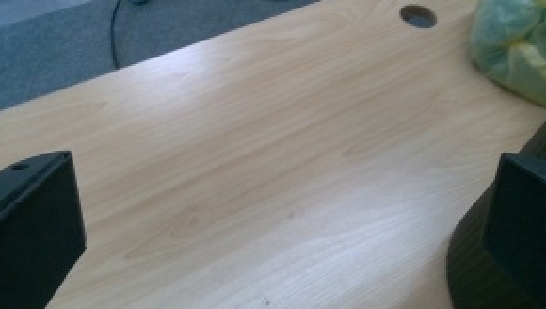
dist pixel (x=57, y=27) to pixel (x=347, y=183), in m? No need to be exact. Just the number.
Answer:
1.42
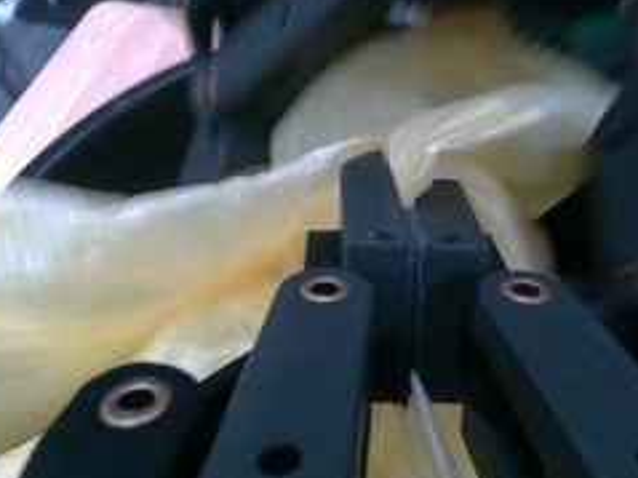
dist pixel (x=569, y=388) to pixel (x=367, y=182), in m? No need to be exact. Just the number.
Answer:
0.06
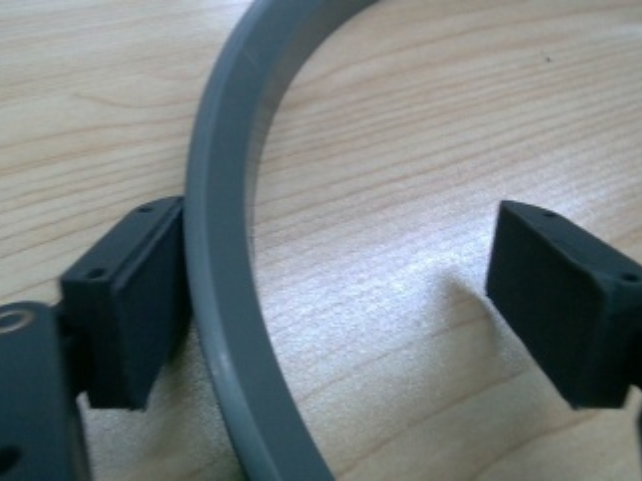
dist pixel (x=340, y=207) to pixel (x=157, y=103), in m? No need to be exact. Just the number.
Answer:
0.06
